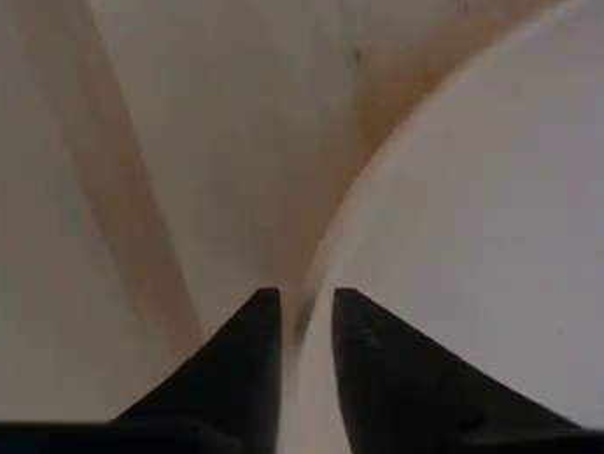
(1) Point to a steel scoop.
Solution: Steel scoop not visible
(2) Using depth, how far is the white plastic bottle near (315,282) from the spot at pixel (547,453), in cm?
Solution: Not visible
(3) the depth at the spot at pixel (370,183), in cm?
Solution: 13.4 cm
(4) What's the z-distance of the spot at pixel (247,375) from the camera, in cm?
Solution: 6.9 cm
(5) Estimate the distance from the camera to the plate near (540,234). Answer in cm.
Solution: 14.8 cm
